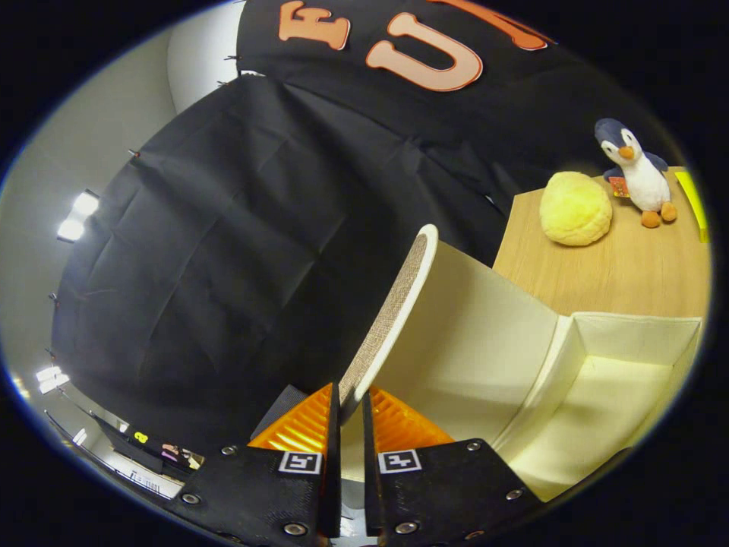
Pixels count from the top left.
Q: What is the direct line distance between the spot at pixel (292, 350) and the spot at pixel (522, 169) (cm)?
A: roughly 111.4 centimeters
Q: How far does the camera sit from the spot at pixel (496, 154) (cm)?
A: roughly 68.3 centimeters
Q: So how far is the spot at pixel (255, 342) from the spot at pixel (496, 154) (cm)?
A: roughly 113.3 centimeters
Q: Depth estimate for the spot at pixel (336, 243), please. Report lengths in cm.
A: roughly 84.8 centimeters
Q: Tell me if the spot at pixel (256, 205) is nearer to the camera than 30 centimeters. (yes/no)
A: no
